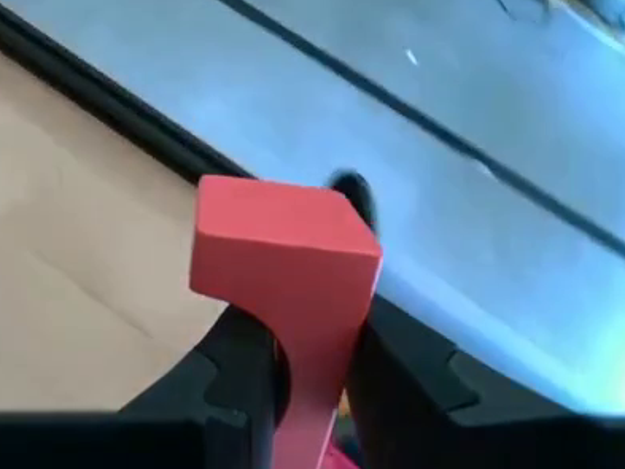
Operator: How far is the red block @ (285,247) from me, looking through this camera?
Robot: 84 mm.
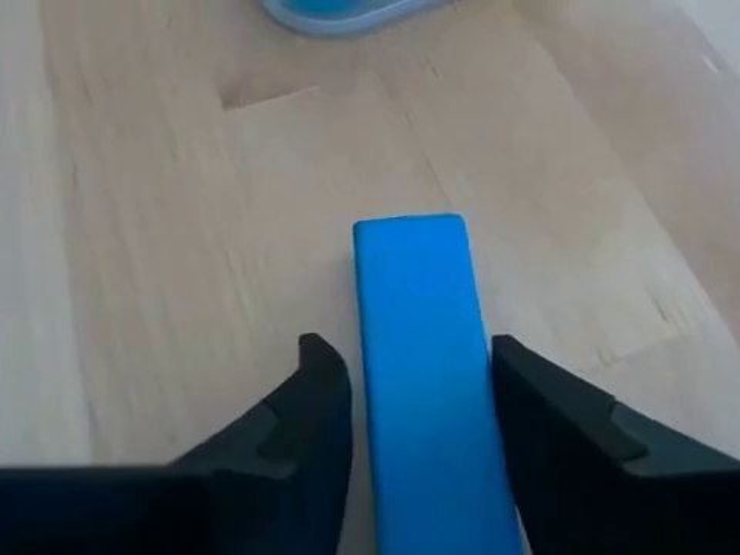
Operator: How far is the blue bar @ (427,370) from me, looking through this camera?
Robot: 92 mm.
